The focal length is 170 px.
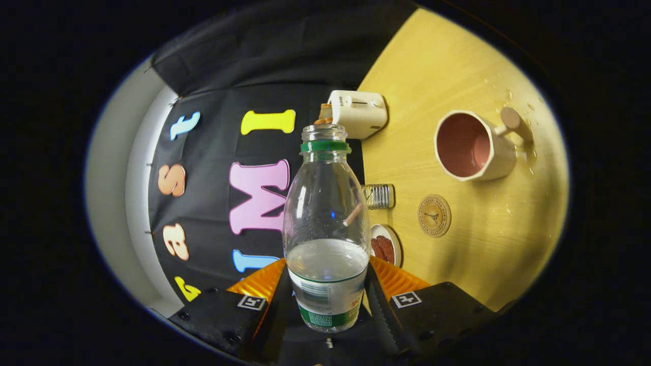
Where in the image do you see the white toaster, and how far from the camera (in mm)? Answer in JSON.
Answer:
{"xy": [358, 113], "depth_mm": 394}

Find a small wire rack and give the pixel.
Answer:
(379, 195)

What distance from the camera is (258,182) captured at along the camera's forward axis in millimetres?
666

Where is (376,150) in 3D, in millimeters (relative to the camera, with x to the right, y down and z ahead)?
(164, -161, 570)

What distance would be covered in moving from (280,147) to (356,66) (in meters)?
0.68

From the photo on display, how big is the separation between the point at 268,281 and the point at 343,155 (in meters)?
0.11

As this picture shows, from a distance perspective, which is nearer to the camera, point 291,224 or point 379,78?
point 291,224

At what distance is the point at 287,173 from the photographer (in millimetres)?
685

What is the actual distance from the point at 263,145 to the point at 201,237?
1.973 ft

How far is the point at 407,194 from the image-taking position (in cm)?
40.0

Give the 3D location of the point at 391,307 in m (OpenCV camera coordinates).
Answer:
(0.032, 0.070, 0.060)

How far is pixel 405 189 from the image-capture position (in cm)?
41.3

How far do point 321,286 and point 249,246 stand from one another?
662 mm

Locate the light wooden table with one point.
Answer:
(457,66)

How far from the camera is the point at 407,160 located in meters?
0.40

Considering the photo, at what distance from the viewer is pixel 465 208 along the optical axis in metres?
0.22

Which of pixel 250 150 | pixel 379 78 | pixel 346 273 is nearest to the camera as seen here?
pixel 346 273

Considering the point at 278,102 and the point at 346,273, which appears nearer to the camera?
the point at 346,273

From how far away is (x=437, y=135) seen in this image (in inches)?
6.22

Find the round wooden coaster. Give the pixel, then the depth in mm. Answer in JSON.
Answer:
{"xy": [435, 215], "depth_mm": 293}

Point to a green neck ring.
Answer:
[325, 146]

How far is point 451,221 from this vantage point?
0.822 feet
